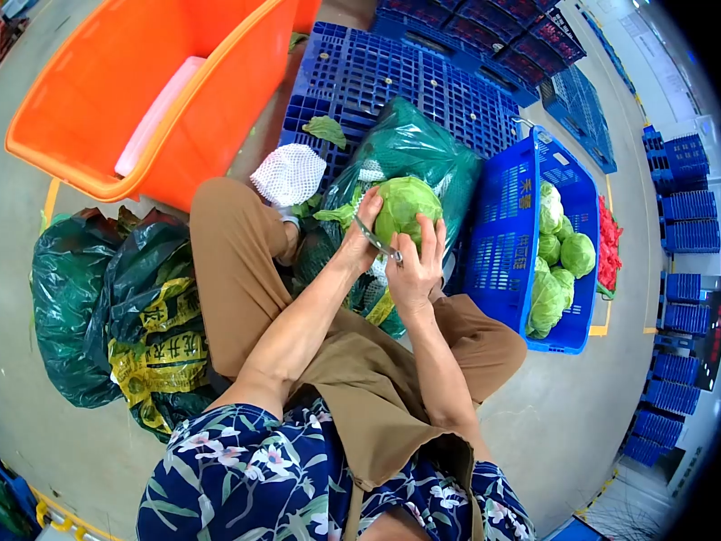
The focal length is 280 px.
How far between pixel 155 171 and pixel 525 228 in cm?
91.7

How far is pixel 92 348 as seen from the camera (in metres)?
0.364

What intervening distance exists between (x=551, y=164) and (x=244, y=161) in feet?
3.853

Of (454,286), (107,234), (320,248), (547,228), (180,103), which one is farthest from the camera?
(454,286)

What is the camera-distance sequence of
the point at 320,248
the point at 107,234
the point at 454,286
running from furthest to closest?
the point at 454,286 > the point at 320,248 > the point at 107,234

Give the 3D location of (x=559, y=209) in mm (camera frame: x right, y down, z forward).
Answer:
(693, -207, 757)

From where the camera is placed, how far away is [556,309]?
0.594 meters

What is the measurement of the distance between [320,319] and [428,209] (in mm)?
231

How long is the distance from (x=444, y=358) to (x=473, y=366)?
136mm

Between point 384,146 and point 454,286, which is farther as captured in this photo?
point 454,286

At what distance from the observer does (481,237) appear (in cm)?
91.8

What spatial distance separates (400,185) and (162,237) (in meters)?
0.441

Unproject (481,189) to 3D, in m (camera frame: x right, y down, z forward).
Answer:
(0.476, -0.309, 0.975)

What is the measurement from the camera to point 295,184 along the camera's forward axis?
74.9cm

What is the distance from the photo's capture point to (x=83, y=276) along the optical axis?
0.364 m

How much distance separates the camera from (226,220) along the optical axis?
1.129 ft

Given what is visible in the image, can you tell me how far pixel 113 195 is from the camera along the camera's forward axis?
0.931 ft

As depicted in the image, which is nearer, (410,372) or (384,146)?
(410,372)

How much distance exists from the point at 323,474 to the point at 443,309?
0.590 metres

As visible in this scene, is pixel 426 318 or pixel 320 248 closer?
pixel 426 318

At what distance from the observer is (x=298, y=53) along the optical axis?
95.8cm

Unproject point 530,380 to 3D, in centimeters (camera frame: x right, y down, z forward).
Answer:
(103.1, 63.2, 132.5)

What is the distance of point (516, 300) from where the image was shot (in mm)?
658
